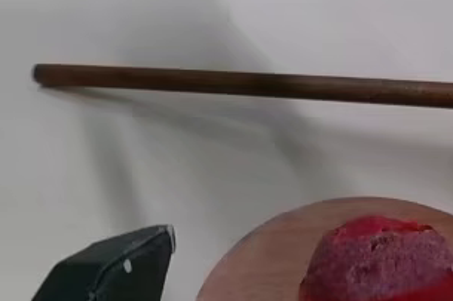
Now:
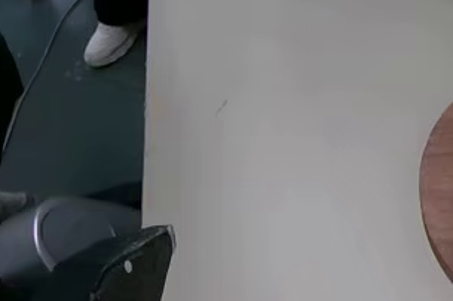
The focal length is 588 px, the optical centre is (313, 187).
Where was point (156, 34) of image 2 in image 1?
out of view
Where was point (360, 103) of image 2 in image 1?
hidden
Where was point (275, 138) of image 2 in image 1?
out of view
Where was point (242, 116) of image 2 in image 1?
out of view
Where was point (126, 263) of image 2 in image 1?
on the gripper
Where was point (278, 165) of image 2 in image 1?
out of view
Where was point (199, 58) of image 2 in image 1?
out of view
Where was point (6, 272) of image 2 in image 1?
out of view
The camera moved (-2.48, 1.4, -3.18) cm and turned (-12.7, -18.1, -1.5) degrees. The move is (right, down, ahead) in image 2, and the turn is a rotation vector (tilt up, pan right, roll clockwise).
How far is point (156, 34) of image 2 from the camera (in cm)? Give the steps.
In image 1: out of view, so can't triangulate
Depth by eye ~ 36.6 cm
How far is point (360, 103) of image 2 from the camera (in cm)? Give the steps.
In image 1: hidden, so can't triangulate
Depth by eye ~ 29.9 cm
